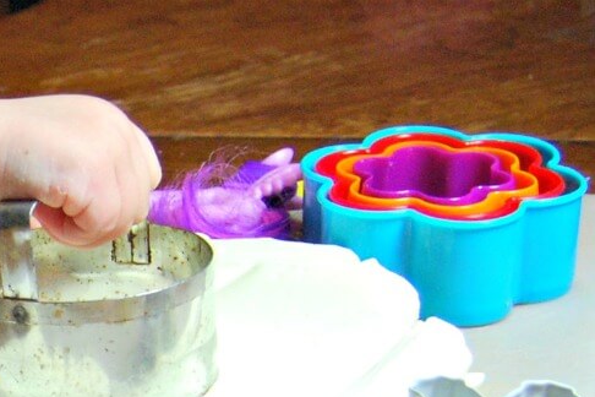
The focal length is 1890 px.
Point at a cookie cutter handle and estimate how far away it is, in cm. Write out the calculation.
Location: (16, 248)
Edge pixels: (12, 200), (21, 298)
Size in the image = √((21 − 12)² + (298 − 200)²) = 98 px
Physical size ≈ 3.0 cm
Distance from the camera = focal length × physical size / size in the image = 1890 × 3.0 / 98 = 57.9 cm
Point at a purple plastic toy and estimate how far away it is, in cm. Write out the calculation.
Location: (234, 199)
Edge pixels: (149, 210), (295, 190)
Size in the image = √((295 − 149)² + (210 − 190)²) = 147 px
Physical size ≈ 5.8 cm
Distance from the camera = focal length × physical size / size in the image = 1890 × 5.8 / 147 = 74.6 cm
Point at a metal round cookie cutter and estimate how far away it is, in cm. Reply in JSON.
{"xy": [83, 324], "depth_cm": 57.3}
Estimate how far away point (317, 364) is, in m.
0.617
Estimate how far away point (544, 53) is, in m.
1.007
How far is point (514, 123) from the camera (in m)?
0.888
